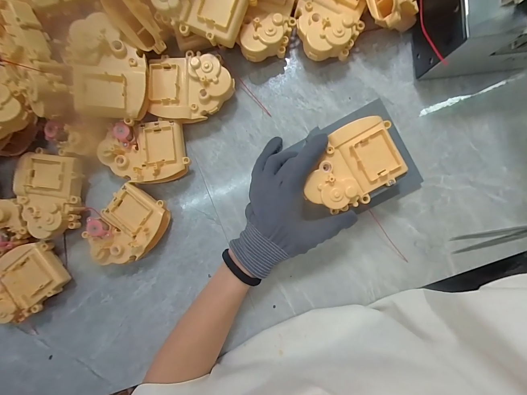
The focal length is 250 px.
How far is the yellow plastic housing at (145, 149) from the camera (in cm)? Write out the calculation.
Opposite edges: (96, 152), (186, 152)
Actual span ≈ 10.7 cm
Span in the image = 186 − 96 = 90 px
Distance = focal length × actual span ÷ span in the image = 250 × 10.7 ÷ 90 = 29.7 cm
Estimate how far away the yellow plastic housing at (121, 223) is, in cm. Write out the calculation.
Opposite edges: (96, 261), (161, 200)
Actual span ≈ 10.7 cm
Span in the image = √((161 − 96)² + (261 − 200)²) = 89 px
Distance = focal length × actual span ÷ span in the image = 250 × 10.7 ÷ 89 = 30.1 cm
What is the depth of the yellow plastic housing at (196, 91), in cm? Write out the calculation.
Opposite edges: (148, 87), (234, 87)
Actual span ≈ 10.1 cm
Span in the image = 234 − 148 = 86 px
Distance = focal length × actual span ÷ span in the image = 250 × 10.1 ÷ 86 = 29.4 cm
